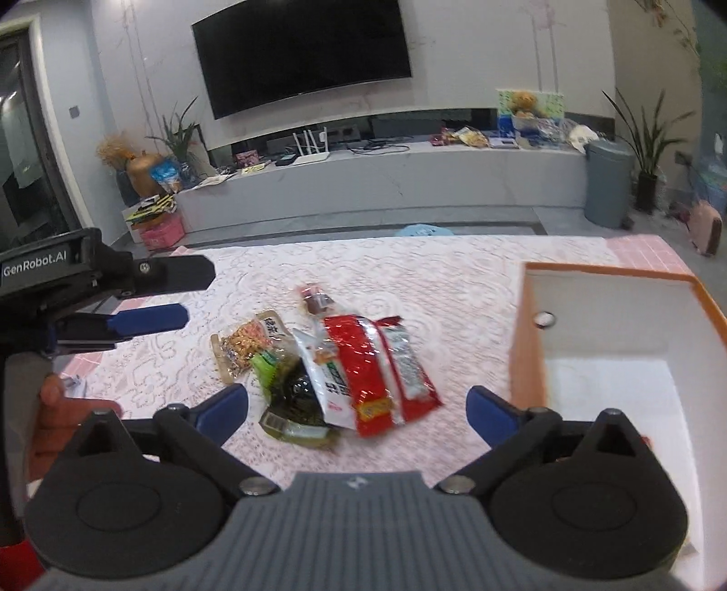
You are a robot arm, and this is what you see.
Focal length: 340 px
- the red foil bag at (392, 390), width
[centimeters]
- 6.9 cm
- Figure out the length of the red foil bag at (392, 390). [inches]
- 4.2 in
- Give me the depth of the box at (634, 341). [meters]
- 0.287 m
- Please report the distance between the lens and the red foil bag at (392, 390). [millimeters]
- 299 mm
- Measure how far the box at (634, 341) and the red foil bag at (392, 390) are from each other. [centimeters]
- 28.0 cm
